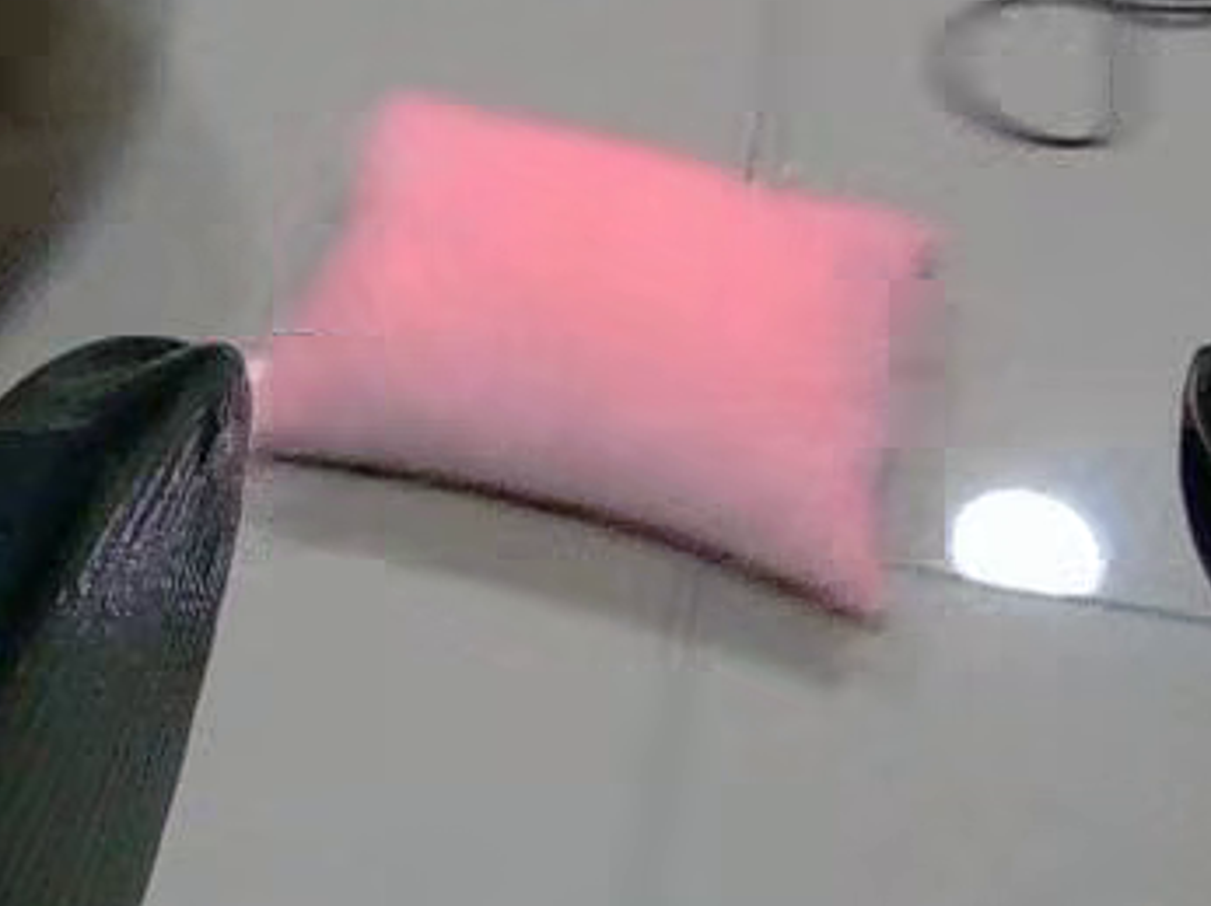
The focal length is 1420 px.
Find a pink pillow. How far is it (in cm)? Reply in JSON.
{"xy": [558, 316], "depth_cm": 78.8}
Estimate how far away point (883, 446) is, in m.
0.79
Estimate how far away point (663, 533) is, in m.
0.81
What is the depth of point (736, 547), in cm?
75.4
